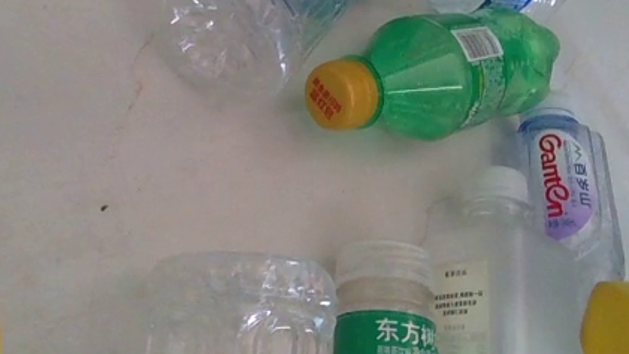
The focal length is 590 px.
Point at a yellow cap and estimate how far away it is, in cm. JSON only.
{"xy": [342, 93], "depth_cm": 24.1}
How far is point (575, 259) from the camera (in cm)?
27.0
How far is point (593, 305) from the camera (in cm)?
9.1
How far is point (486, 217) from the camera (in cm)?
26.9
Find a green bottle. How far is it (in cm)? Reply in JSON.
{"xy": [435, 75], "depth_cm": 25.9}
